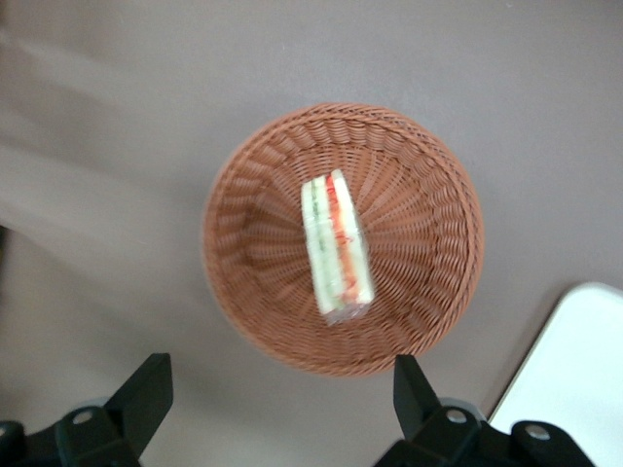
Question: Quick check: how far is the sandwich seen at column 336, row 248 from the surface at column 78, row 220?
Answer: Roughly 33.6 cm

Question: What's the range from the camera to the surface at column 433, row 421?
Answer: Roughly 10.2 cm

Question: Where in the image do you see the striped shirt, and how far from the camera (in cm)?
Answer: Not in this picture

Question: What's the distance from my viewpoint to the surface at column 298, row 429?
Answer: Roughly 50.5 cm

Question: Where in the image do you see the basket, and how far from the camera (in cm)?
Answer: column 440, row 204, 40.0 cm

